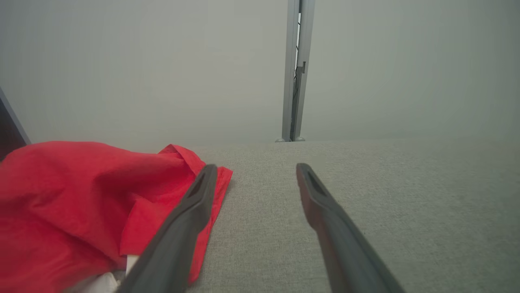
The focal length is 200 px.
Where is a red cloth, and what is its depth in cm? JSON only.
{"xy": [91, 194], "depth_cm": 16.2}
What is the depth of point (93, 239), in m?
0.161
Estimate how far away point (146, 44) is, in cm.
57.4
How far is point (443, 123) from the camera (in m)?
0.724
